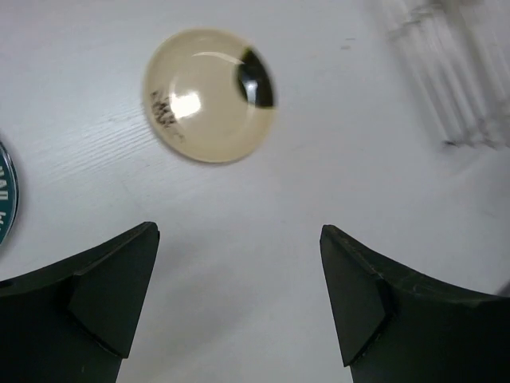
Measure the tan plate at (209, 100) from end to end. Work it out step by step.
Physical span: about 15.2 cm
Opposite edges: (209, 29), (209, 161)
Apparent span = 161 - 29 = 132 px
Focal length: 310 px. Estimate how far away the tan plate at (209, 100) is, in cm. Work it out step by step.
Distance = focal length * physical span / apparent span = 310 * 15.2 / 132 = 35.7 cm
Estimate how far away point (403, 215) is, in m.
0.469
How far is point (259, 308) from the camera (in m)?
0.391
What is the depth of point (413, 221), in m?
0.475
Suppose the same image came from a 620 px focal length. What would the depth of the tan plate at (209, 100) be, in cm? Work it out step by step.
Distance = focal length * physical span / apparent span = 620 * 15.2 / 132 = 71.4 cm
